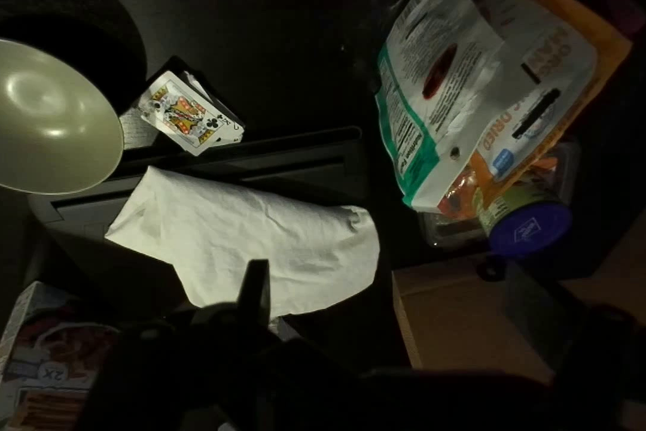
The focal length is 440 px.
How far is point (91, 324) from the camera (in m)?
0.67
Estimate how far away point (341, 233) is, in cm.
54.0
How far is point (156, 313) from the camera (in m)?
0.71
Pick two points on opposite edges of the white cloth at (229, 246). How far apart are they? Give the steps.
Actual size ≈ 33.5 cm
Edges: (112, 224), (374, 275)
Size in the image = √((374 − 112)² + (275 − 224)²) = 267 px
